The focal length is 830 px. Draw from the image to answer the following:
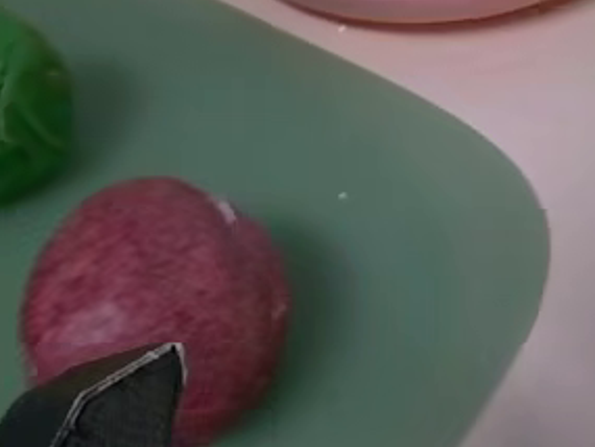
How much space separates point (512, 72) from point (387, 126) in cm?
4.7

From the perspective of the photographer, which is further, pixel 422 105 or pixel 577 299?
pixel 422 105

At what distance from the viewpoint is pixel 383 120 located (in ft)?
0.88

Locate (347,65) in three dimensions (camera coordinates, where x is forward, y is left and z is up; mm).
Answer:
(289, -18, 53)

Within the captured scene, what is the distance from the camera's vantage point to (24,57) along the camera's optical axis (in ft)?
0.81

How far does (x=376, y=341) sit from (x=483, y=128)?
0.08m

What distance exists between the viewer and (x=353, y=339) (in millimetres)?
216

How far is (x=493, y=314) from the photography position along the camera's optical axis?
21.3cm

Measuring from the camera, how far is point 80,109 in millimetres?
298

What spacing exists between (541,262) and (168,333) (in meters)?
0.11

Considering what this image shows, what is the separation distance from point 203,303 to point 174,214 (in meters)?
0.02

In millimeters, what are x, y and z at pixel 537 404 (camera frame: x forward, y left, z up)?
(196, -59, -45)

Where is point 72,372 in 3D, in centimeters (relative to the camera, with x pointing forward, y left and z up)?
(8.5, 2.3, -1.5)

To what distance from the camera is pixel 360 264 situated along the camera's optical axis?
0.759ft

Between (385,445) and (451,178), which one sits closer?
(385,445)

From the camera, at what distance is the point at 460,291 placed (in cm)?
21.9

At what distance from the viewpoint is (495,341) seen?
208 mm

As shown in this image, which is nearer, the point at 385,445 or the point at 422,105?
the point at 385,445

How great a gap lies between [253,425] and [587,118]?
0.456 ft

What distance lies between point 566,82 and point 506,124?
27mm

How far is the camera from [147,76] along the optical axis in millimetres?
304
